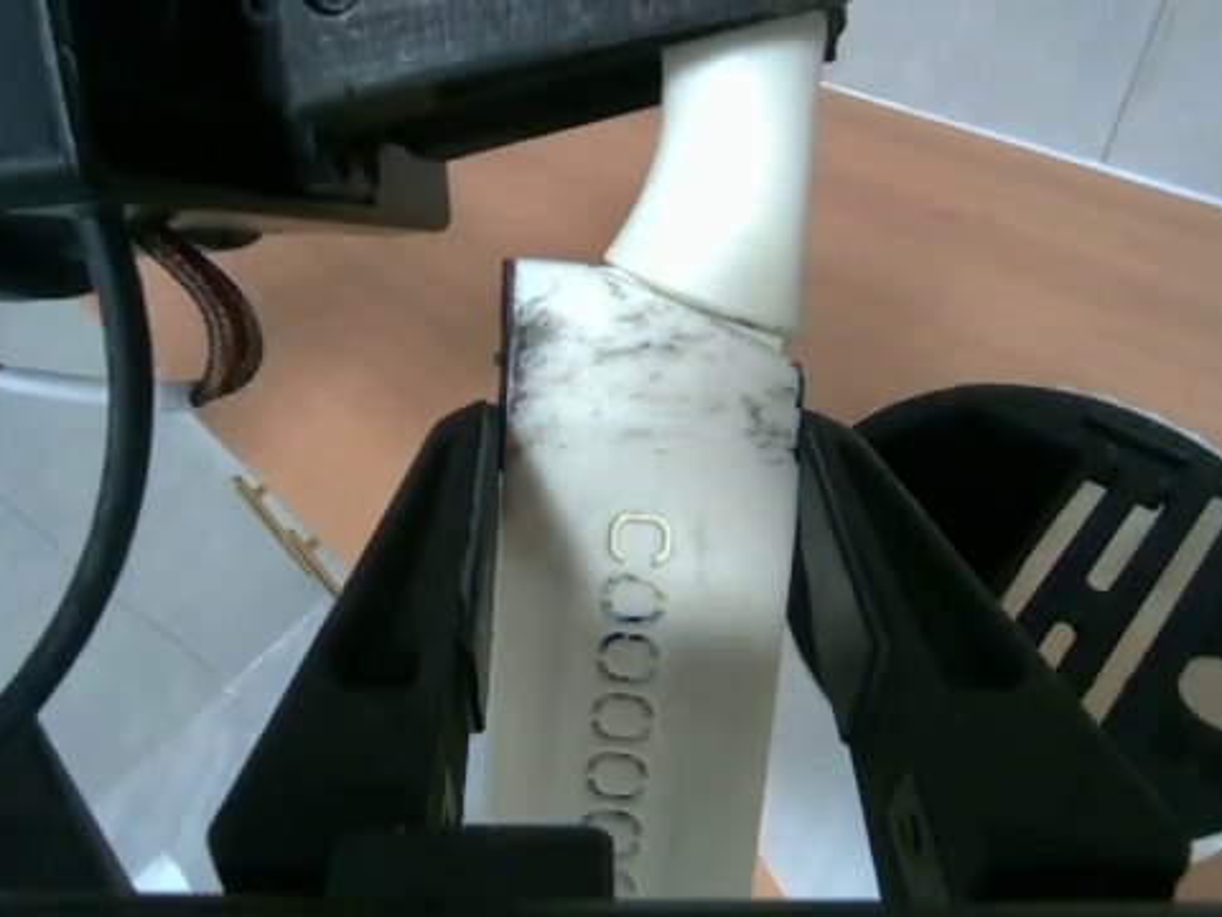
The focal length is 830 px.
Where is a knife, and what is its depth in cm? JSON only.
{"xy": [729, 154], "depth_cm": 11.9}
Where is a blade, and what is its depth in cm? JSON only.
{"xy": [650, 587], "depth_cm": 12.2}
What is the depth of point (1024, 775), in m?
0.071
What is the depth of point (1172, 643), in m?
0.211
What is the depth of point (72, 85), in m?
0.102
